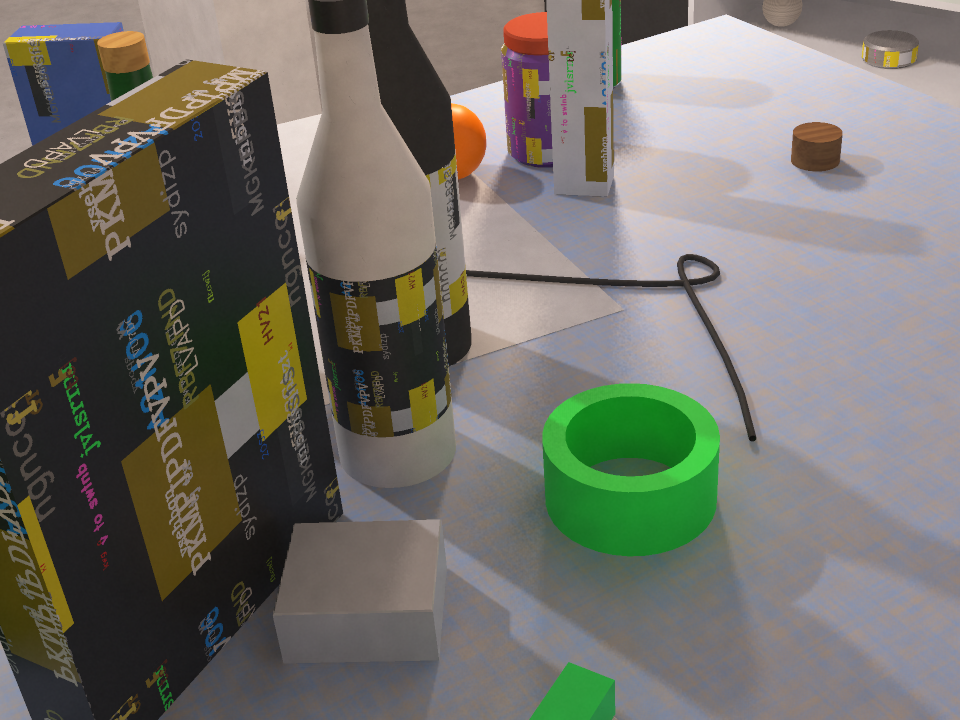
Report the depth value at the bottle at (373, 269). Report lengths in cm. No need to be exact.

71 cm

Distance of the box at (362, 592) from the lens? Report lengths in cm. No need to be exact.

67 cm

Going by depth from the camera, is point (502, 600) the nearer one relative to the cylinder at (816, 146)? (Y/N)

Y

